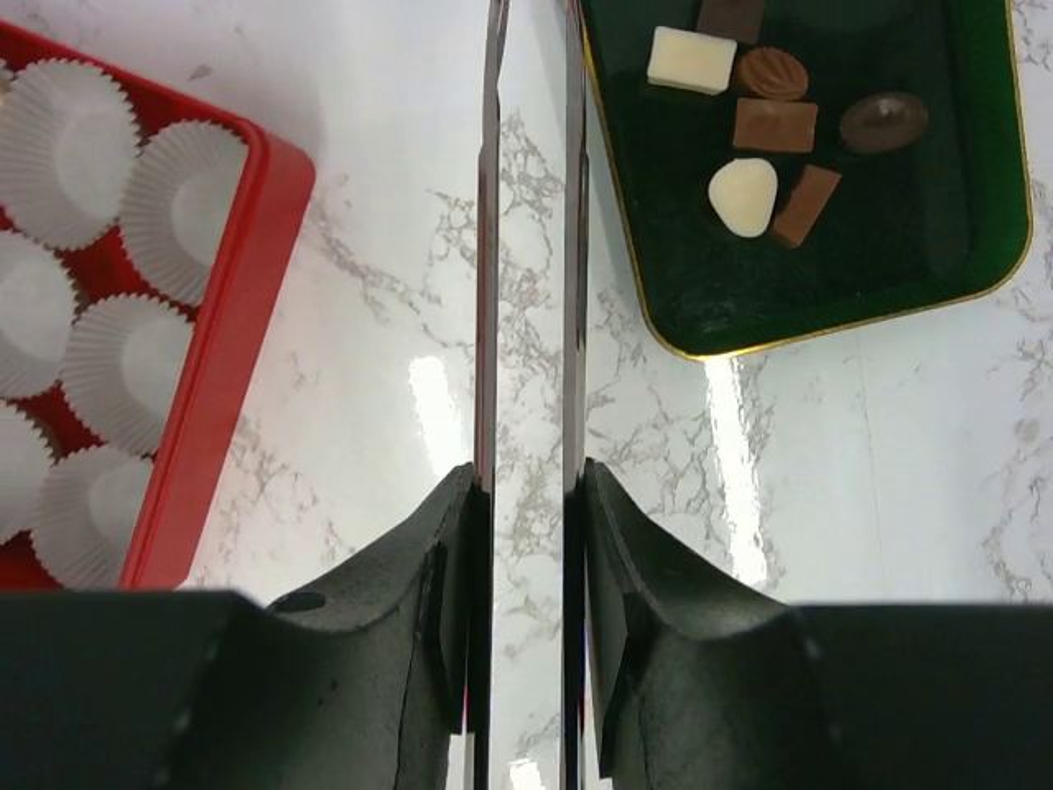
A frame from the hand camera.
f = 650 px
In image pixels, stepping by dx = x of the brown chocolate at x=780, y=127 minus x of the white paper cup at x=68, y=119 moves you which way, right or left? right
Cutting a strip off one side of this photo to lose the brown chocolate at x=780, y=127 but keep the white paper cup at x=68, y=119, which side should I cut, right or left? right
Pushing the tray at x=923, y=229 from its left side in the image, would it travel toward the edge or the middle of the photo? the edge
